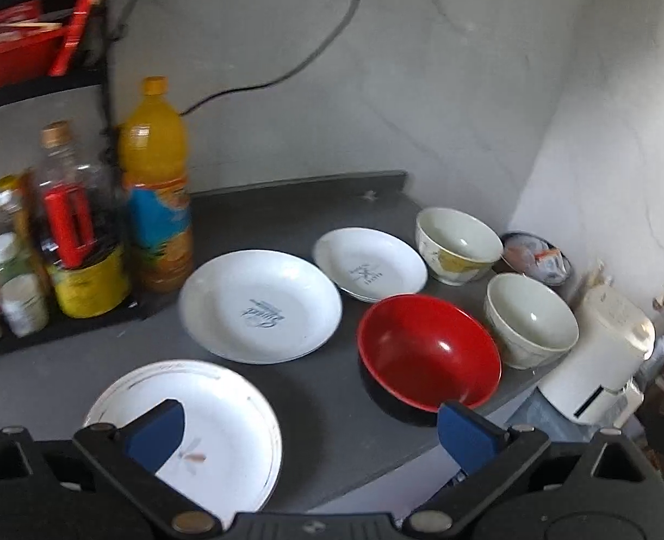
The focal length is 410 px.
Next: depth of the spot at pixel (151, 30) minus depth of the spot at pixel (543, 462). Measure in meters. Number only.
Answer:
0.390
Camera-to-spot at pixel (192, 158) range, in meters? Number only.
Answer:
0.635
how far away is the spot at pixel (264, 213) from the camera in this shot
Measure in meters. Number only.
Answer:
0.747
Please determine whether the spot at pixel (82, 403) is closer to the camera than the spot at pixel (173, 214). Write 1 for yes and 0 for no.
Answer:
1
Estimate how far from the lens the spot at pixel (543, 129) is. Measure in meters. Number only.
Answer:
1.090
